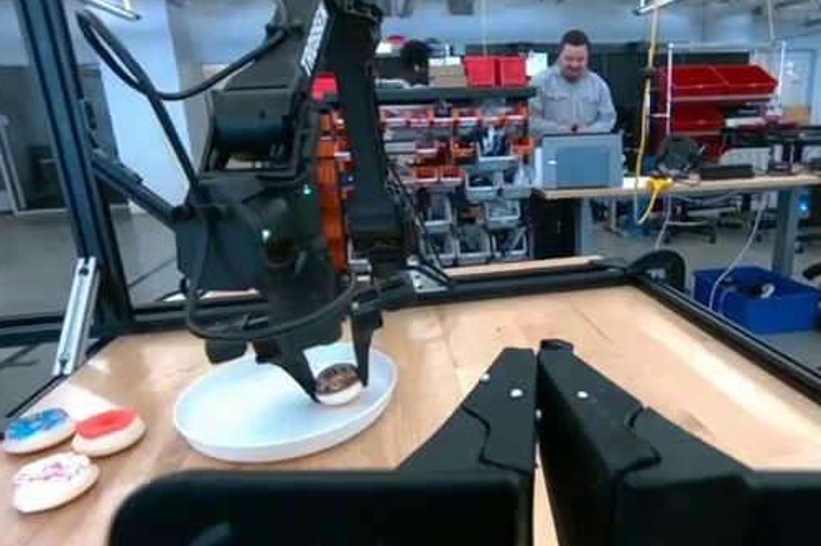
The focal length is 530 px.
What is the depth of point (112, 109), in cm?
446.4
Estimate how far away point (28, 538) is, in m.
0.350
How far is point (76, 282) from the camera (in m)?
0.651
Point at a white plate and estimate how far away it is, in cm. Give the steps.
Pixel: (250, 420)
Edge pixels: (173, 415), (388, 401)
Size in the image = √((388 - 173)² + (415 - 401)²) = 215 px
Physical size ≈ 18.2 cm
Distance = focal length × physical size / size in the image = 530 × 18.2 / 215 = 44.9 cm
